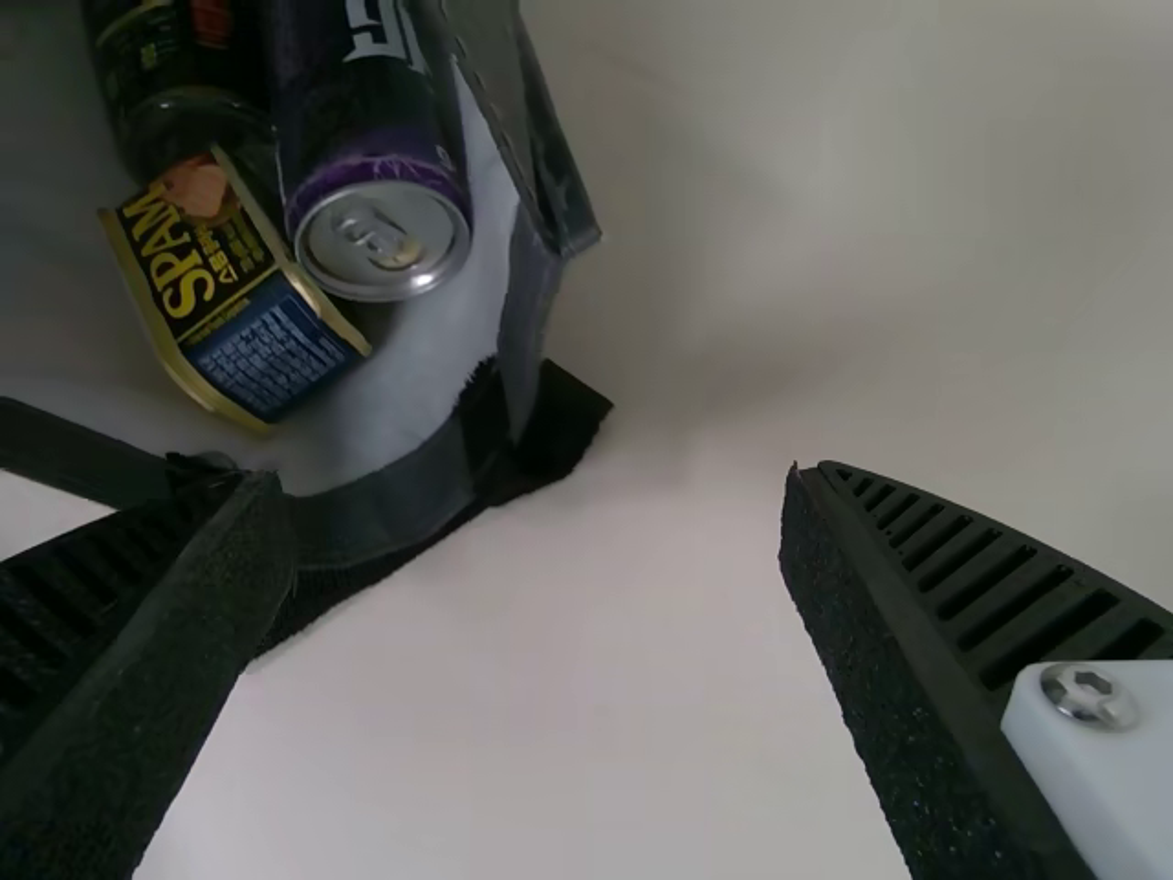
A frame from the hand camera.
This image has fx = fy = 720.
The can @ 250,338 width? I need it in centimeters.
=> Around 5.1 centimeters across.
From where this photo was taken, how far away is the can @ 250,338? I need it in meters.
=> About 0.223 meters.
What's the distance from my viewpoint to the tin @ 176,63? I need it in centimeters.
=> Its depth is about 24.7 centimeters.
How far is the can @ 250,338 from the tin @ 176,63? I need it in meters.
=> About 0.109 meters.
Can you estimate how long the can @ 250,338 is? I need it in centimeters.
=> I make the can @ 250,338 about 9.3 centimeters.
